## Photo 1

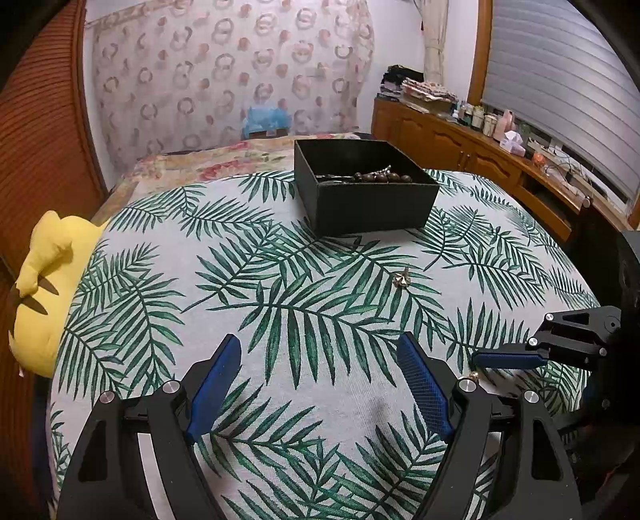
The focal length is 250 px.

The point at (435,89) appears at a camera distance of 1262 millimetres.
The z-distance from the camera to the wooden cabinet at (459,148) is 1190 millimetres.
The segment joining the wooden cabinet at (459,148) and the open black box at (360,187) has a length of 1461 millimetres.
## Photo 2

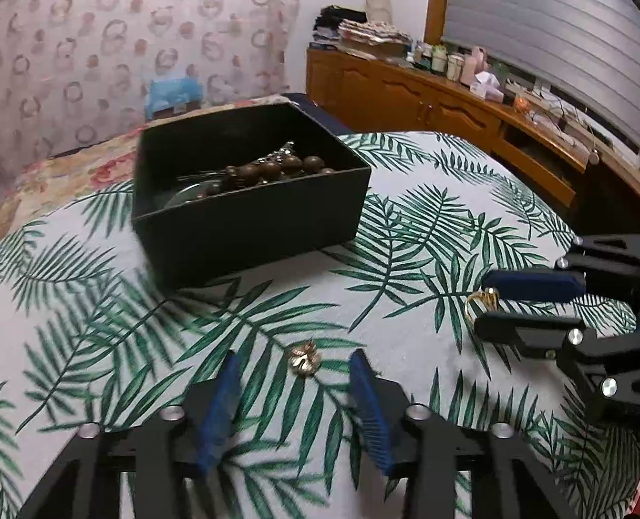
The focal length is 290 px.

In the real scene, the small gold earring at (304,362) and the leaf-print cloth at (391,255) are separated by 96 millimetres, point to point.
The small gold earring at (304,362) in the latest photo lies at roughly 133 millimetres from the camera.
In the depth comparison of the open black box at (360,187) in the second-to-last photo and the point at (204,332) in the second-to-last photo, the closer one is the point at (204,332) in the second-to-last photo.
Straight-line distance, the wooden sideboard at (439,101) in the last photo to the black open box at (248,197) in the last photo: 1379 millimetres.
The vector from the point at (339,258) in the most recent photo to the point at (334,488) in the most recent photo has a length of 131 millimetres.
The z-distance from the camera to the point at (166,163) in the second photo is 206 millimetres.
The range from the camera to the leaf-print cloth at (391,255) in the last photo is 192 millimetres.
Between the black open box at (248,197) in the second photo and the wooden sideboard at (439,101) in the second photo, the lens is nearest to the black open box.
